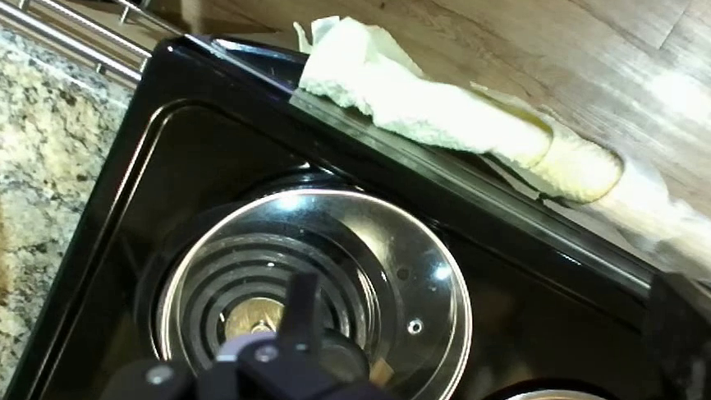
Which is nearer to us in this shot, the point at x=699, y=148 or the pale towel at x=436, y=113?
pale towel at x=436, y=113

For this photo, is the point at x=699, y=143 or the point at x=341, y=352 closer to the camera?
point at x=341, y=352

what is distance of the point at x=158, y=98 to the camera
(Unit: mm)
388

What's the camera's distance to the point at x=226, y=134 (mm)?
398

